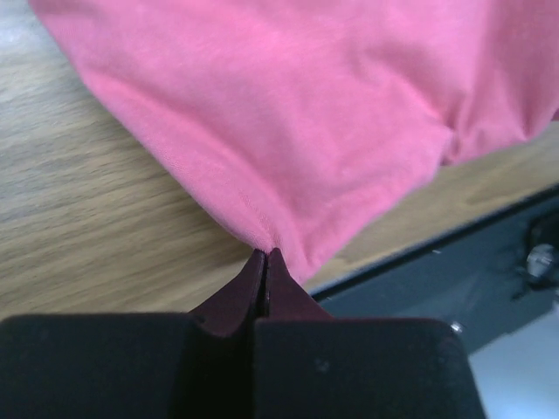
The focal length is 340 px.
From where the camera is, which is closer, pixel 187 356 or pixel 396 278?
pixel 187 356

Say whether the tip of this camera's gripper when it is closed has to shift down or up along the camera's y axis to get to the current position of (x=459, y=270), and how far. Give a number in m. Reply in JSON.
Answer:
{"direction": "down", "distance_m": 0.025}

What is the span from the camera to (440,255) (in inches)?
9.77

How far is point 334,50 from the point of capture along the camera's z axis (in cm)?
15.3

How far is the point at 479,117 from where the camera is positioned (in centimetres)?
18.7

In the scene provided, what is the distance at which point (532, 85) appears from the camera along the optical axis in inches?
7.27

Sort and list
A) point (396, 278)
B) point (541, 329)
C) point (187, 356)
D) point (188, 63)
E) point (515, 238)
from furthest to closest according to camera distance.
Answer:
point (541, 329)
point (515, 238)
point (396, 278)
point (188, 63)
point (187, 356)

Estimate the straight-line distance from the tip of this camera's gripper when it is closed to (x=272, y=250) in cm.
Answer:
0.8

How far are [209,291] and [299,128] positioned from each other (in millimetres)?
96

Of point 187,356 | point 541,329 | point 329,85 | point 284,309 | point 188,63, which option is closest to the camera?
point 187,356

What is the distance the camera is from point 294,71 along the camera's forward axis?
14.9 cm

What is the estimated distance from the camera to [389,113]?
0.571 ft

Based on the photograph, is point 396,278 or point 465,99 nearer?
point 465,99

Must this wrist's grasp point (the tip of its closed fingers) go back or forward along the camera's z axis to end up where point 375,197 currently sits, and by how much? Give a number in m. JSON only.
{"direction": "forward", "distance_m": 0.034}

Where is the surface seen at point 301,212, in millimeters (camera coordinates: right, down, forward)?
(10, -1, 171)

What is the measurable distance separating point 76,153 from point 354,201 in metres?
0.130

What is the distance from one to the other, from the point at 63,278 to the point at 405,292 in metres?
0.211

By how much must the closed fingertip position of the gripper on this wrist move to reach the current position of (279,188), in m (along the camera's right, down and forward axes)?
(0.005, -0.031, 0.014)

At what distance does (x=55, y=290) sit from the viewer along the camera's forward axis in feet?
0.496

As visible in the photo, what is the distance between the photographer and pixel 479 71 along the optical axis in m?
0.181

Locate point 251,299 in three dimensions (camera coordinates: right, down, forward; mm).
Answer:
(-8, 23, 89)

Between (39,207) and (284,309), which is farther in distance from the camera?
(39,207)

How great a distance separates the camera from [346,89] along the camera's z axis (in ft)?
0.532

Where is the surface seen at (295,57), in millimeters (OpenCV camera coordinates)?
(6, -68, 147)

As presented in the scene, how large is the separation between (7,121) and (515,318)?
394 mm

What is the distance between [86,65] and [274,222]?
0.317 ft

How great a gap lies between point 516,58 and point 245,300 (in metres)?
0.195
